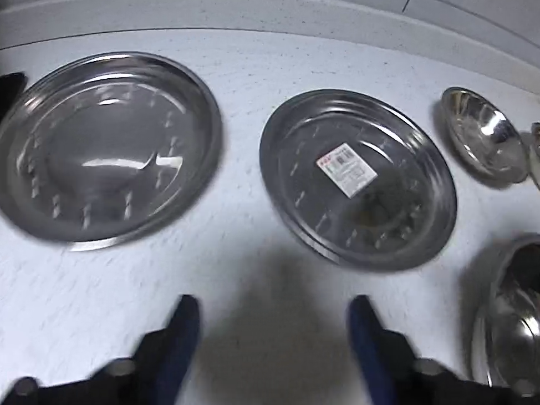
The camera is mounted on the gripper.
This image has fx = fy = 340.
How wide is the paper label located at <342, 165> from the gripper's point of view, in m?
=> 0.038 m
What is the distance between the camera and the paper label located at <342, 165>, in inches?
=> 10.4 in
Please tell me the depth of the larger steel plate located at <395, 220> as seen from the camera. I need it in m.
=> 0.248 m
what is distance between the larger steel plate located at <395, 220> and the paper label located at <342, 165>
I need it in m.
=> 0.059 m
